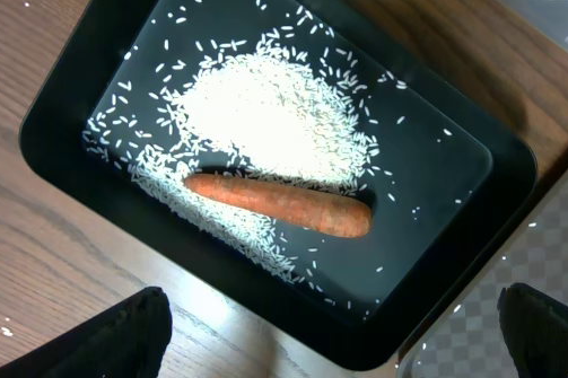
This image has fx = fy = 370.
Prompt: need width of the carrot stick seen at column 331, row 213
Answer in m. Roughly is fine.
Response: My estimate is 0.02 m.

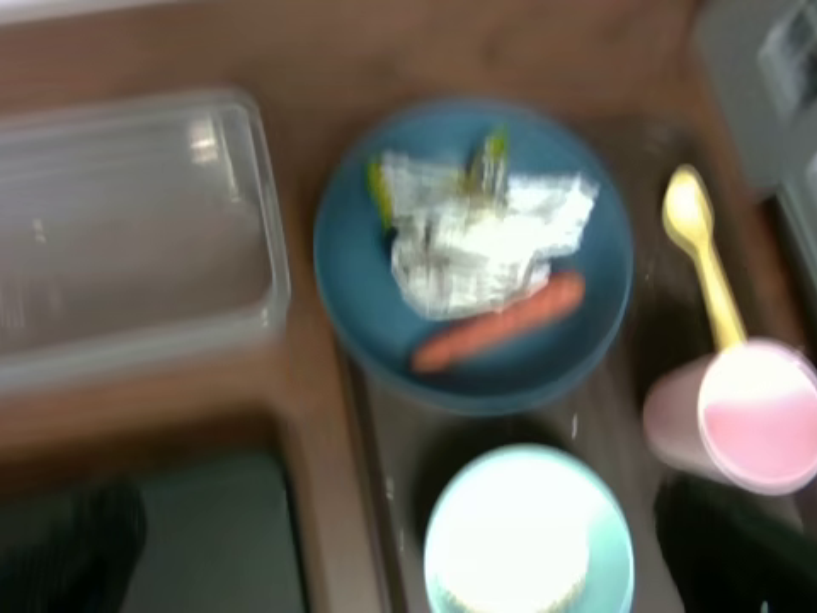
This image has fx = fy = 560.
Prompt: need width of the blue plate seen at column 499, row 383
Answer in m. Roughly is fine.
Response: My estimate is 0.20 m.

